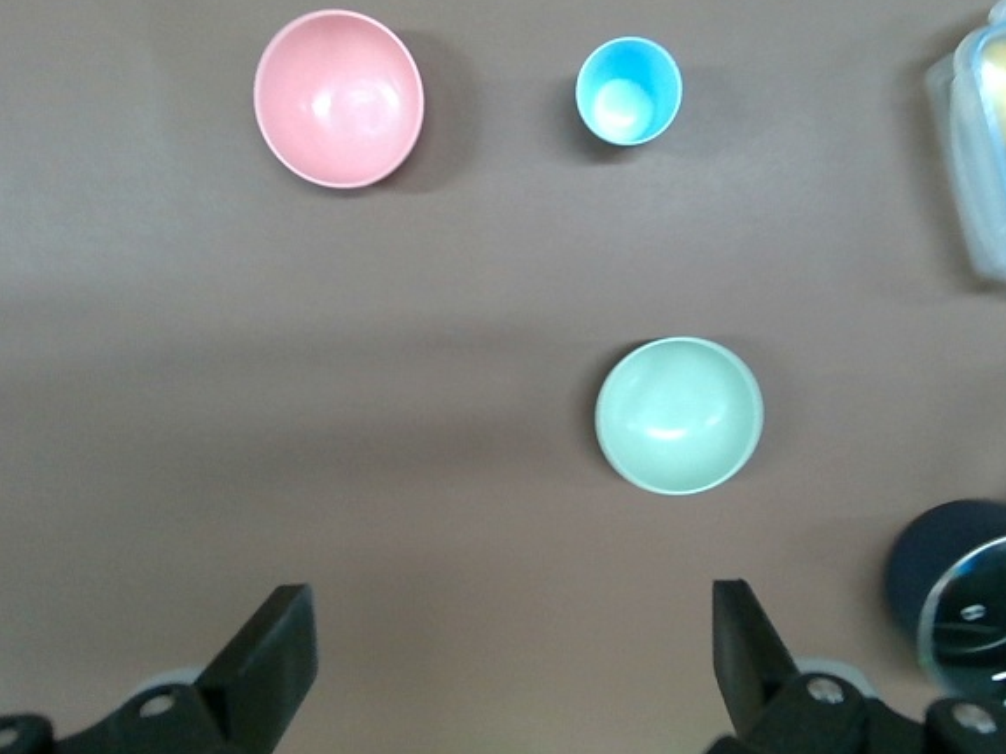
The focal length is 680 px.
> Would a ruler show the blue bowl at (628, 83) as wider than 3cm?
yes
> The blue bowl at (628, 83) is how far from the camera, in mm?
The z-distance from the camera to the blue bowl at (628, 83) is 565mm.
